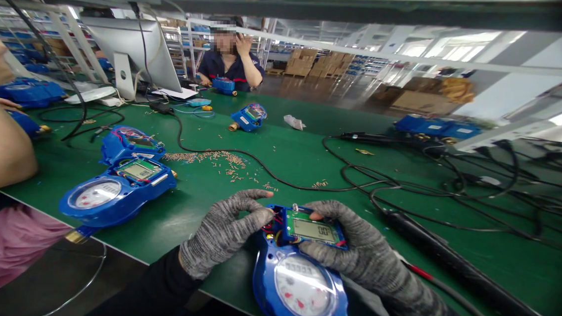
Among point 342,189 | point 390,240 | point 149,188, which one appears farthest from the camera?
point 342,189

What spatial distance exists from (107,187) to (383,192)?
2.027 ft

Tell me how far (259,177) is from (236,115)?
0.329 m

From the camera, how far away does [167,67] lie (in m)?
0.527

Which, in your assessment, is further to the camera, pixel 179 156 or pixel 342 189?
pixel 342 189

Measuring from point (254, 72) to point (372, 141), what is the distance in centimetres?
85.1

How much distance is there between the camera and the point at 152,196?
232 mm

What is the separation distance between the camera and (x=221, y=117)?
668 mm

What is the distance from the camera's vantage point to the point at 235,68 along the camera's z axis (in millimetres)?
1026

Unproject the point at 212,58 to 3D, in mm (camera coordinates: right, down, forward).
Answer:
(-504, -985, 1004)

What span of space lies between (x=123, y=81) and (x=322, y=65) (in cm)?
997.8

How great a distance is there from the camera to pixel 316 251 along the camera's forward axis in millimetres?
196

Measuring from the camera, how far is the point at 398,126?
0.958 m

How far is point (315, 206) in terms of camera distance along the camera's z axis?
9.09 inches

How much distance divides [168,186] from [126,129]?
24.8 cm

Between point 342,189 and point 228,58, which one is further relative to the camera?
point 228,58

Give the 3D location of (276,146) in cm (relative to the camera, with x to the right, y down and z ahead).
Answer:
(-2.0, -5.5, 56.0)

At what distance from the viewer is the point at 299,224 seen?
0.728 feet

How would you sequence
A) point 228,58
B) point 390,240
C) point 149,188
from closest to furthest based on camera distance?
point 149,188, point 390,240, point 228,58

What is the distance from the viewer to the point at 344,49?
470 millimetres

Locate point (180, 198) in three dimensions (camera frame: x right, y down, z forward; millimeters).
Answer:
(-224, 121, 307)

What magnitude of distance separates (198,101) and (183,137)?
0.402m
